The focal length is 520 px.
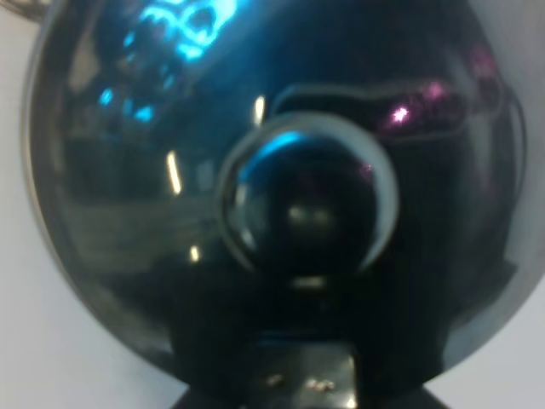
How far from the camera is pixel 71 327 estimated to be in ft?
0.894

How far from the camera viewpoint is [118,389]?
0.295 meters

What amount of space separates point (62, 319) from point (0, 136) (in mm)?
97

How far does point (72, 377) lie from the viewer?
0.917 ft

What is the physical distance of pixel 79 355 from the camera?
0.914ft

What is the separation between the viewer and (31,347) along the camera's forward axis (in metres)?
0.264

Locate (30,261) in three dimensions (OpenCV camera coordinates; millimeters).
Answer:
(-118, 27, 254)

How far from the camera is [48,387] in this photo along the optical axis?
274 millimetres

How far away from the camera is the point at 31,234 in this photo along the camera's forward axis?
0.251 metres

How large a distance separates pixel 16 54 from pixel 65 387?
6.70 inches

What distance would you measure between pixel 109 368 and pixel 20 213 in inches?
3.94

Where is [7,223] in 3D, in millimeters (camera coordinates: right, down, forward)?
(-125, 8, 245)

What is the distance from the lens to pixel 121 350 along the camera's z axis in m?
0.290

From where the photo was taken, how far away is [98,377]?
287mm

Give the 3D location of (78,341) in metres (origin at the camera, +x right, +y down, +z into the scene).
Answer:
(-0.103, 0.072, 0.276)
